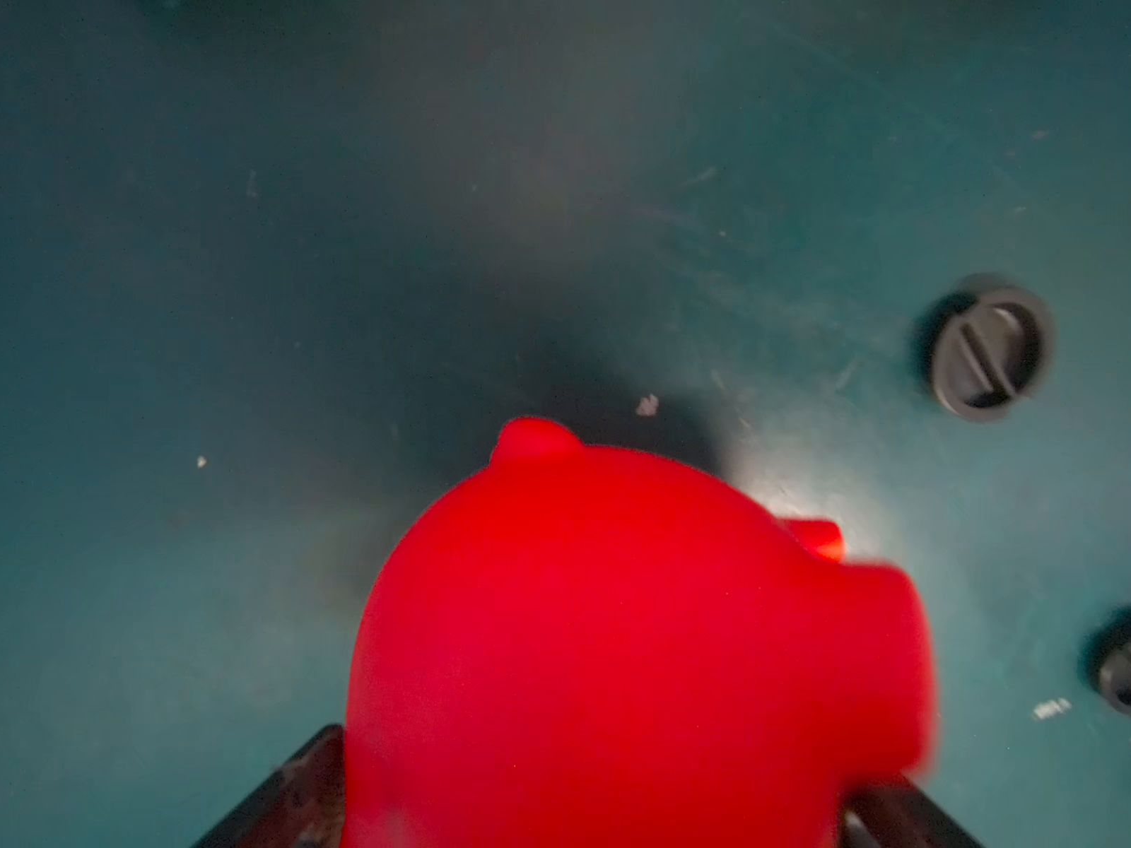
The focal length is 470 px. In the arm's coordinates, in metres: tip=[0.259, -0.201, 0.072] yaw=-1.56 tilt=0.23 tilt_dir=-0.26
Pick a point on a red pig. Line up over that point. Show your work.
Red pig: pixel (625, 632)
Spot straight below the gripper: (567, 556)
Offset right in the image ≈ 0.006 m
Offset up in the image ≈ 0.027 m, after correcting for the viewing angle (in raw pixels, the point is below the landing spot)
Image right, in the arm's axes = (cos(yaw), sin(yaw)) = (cos(-1.56), sin(-1.56)) = (0.011, -1.000)
Image up, in the arm's axes = (-sin(yaw), cos(yaw)) = (1.000, 0.011)
Move = offset right × image right + offset up × image up = 0.006 × (0.011, -1.000) + 0.027 × (1.000, 0.011) = (0.027, -0.006) m
Goal = tip + move = (0.259, -0.201) + (0.027, -0.006) = (0.286, -0.207) m
Distance to move = √(0.027² + (-0.006)²) = 0.028 m
Already lined up (within 0.02 m)? 0.028 ≥ 0.02, so no
